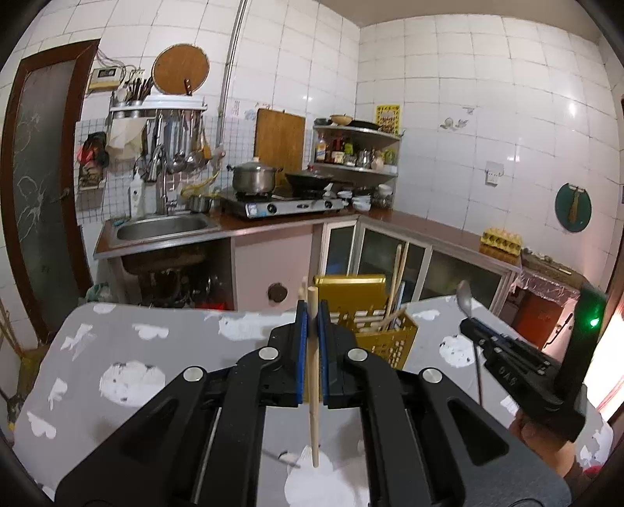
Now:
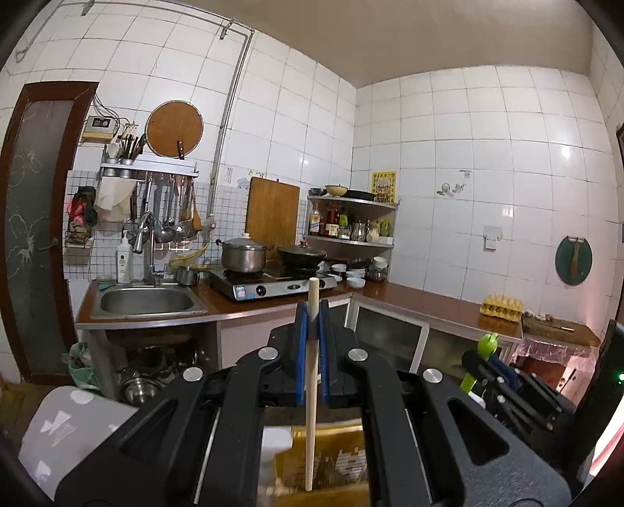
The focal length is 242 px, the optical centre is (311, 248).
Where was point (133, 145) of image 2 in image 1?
[141, 88]
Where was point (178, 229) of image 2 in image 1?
[189, 159]
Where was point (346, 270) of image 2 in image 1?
[352, 196]
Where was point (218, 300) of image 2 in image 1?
[231, 220]
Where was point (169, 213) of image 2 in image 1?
[179, 146]
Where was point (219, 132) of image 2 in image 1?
[225, 69]
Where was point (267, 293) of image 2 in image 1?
[278, 211]
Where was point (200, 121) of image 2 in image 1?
[205, 60]
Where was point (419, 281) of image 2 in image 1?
[422, 210]
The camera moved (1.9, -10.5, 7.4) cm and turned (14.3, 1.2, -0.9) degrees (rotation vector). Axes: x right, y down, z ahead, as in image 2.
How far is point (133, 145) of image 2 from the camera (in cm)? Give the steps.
Same point in image 1: (141, 88)
Lens distortion: too large to triangulate
Estimated depth ≈ 93.8 cm
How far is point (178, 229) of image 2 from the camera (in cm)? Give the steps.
Same point in image 1: (189, 159)
Lens distortion: too large to triangulate
Estimated depth ≈ 121.4 cm
